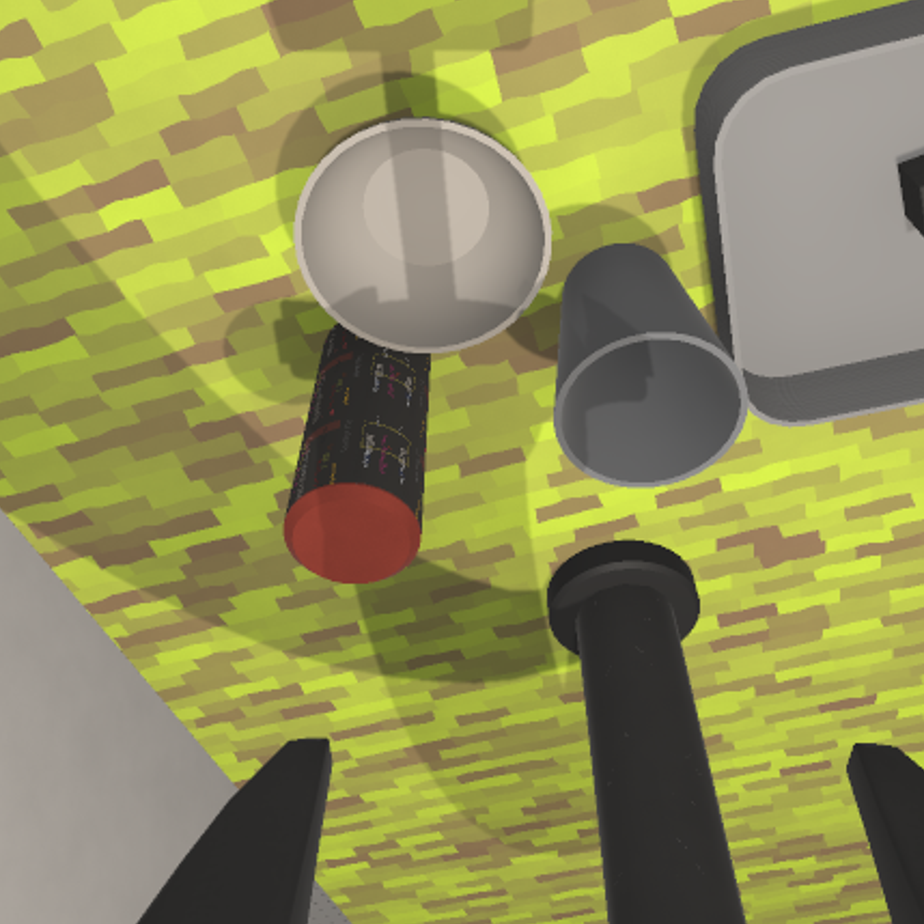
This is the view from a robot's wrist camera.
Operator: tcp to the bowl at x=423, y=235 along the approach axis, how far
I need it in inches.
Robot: 12.6 inches.
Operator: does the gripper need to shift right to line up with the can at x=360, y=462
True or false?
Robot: False.
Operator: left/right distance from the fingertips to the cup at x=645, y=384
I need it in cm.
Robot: Right by 5.5 centimeters.
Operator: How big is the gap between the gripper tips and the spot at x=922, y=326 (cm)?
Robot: 40.4 centimeters.
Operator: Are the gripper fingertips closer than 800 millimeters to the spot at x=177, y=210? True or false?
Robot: True.
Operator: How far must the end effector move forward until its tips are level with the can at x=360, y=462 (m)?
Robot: 0.209 meters.
